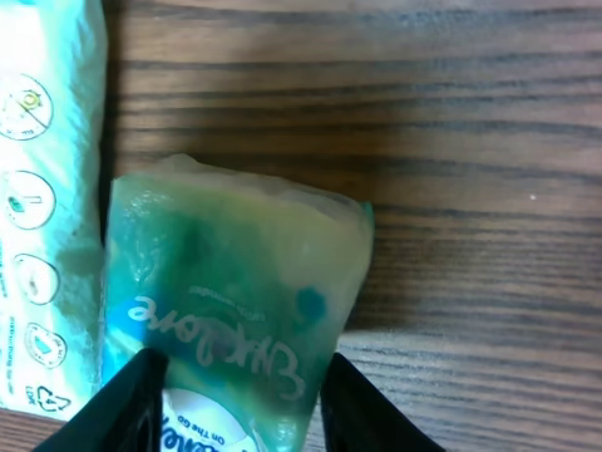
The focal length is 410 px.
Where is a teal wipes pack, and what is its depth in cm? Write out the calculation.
Location: (237, 249)
Endpoints: (105, 286), (336, 342)
Span in the image = sqrt((336 - 105)^2 + (342 - 286)^2) = 238 px
Actual span ≈ 5.0 cm
Distance = focal length * actual span / span in the image = 410 * 5.0 / 238 = 8.6 cm
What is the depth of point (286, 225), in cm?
7.8
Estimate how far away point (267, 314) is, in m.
0.080
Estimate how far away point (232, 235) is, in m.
0.079
